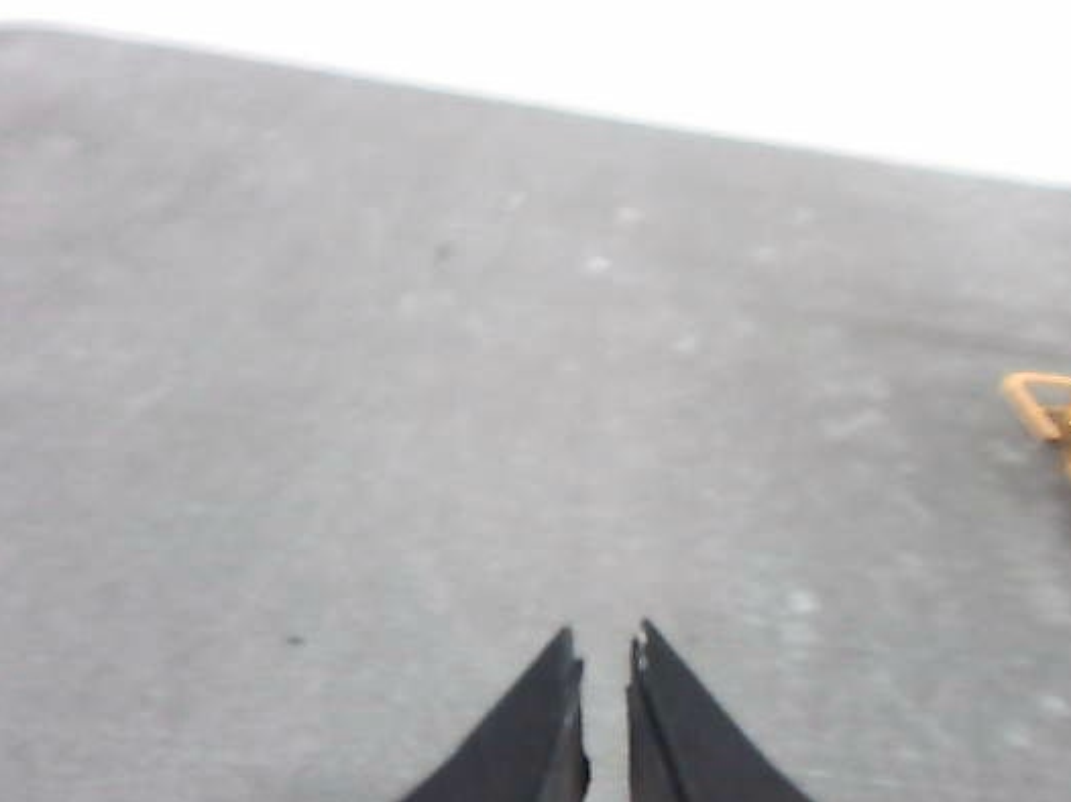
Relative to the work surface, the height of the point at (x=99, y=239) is 0.000 m.
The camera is 0.204 m above the work surface.
